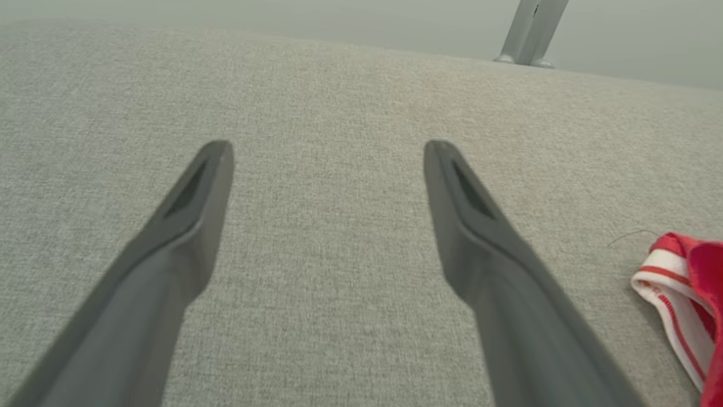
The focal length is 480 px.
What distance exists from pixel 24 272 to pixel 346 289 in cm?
14.2

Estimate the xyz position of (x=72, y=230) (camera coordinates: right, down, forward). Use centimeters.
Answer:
(-13.8, 1.4, 21.9)

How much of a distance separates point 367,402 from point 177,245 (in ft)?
0.457

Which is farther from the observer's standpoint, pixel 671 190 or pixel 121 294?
pixel 671 190

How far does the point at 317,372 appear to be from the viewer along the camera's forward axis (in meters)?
0.197

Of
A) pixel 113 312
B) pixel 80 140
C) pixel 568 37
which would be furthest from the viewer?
pixel 568 37

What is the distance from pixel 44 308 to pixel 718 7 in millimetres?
957

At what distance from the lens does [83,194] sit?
0.770ft

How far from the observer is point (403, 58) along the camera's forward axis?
426mm

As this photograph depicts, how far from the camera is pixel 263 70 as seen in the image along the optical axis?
1.166 feet

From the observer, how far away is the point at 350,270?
0.231m

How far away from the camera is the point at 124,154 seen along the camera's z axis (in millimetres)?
260

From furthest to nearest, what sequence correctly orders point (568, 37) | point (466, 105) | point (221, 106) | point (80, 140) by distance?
point (568, 37), point (466, 105), point (221, 106), point (80, 140)

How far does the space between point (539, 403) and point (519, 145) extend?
0.285 m

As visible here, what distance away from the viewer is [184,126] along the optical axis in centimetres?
28.5

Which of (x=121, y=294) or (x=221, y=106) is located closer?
(x=121, y=294)

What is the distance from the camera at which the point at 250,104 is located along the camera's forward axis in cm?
31.5

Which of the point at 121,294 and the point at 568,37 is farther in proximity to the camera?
the point at 568,37

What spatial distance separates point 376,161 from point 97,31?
0.286m

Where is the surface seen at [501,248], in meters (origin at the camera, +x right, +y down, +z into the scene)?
(0.022, 0.007, 0.081)

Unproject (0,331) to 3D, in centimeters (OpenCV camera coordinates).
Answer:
(-14.3, 5.2, 18.2)

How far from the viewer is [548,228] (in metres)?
0.275

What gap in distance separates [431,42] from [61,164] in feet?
2.068
